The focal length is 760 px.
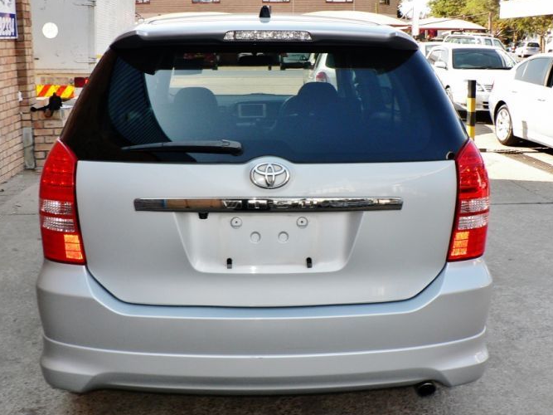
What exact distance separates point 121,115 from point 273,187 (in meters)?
0.64

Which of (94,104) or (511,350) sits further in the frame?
(511,350)

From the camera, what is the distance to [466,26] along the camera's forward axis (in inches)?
1889

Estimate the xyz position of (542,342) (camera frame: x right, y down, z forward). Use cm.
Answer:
(150, 76, 426)

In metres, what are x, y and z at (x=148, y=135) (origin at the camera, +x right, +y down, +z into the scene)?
(-0.46, -0.26, 2.74)

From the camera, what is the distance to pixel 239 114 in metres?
2.93

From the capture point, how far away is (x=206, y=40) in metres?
2.82

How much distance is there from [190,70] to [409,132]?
91cm

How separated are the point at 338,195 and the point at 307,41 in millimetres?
622

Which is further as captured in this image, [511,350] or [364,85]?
[511,350]

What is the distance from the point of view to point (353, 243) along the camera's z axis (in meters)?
2.68

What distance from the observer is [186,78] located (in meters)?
3.12

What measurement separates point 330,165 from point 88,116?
913 millimetres

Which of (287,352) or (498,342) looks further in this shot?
(498,342)

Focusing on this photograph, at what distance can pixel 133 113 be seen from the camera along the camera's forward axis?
2786mm

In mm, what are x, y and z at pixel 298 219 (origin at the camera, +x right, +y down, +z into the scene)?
(76, 42, 2666)

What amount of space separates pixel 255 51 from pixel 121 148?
0.64 metres

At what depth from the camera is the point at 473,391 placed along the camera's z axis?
367 cm

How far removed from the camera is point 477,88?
49.9ft

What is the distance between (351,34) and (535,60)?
9650 millimetres

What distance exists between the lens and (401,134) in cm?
277
